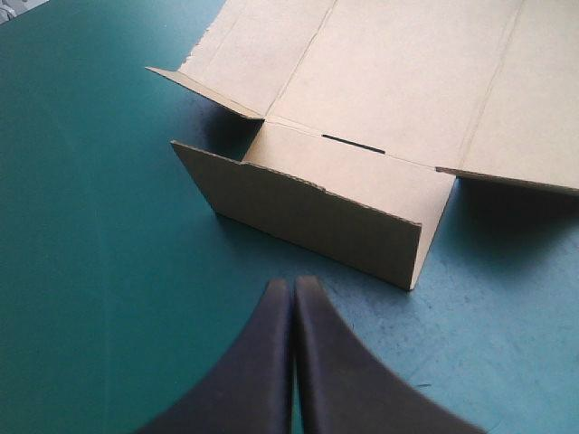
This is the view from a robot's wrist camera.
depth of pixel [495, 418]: 10.9 inches
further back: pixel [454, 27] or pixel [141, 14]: pixel [141, 14]
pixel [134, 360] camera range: 13.5 inches
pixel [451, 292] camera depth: 12.5 inches
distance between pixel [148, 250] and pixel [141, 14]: 12.4 inches
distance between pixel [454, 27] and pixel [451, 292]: 10.0 inches
